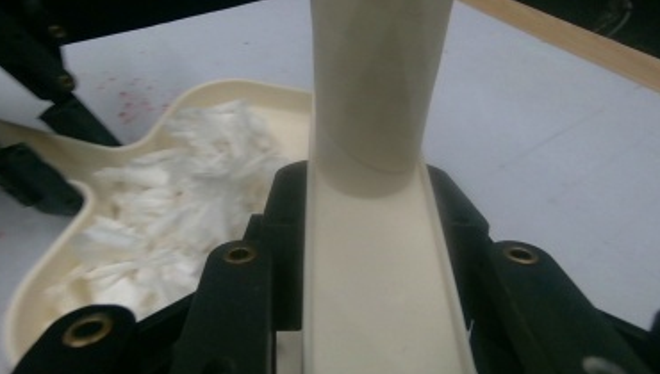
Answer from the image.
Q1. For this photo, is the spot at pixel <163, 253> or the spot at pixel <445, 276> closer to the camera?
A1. The spot at pixel <445, 276>.

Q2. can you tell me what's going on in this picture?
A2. black robot grippers are working over a pale tabletop with some reddish marks on it. the nearest one is holding a cream-coloured piece with a thick rounded part, and on the left there's a curved cream pan full of crumpled white scraps. another black gripper seems to be holding that pan from the far left.

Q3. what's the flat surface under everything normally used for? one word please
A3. working

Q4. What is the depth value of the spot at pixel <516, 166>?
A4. 212 mm.

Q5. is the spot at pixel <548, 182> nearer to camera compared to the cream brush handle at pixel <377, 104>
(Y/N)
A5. N.

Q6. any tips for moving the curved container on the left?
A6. keep it level and move it slowly so the loose white bits don't spill out.

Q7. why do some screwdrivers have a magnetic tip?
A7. it holds steel screws on the end so they don't drop while you're lining them up.

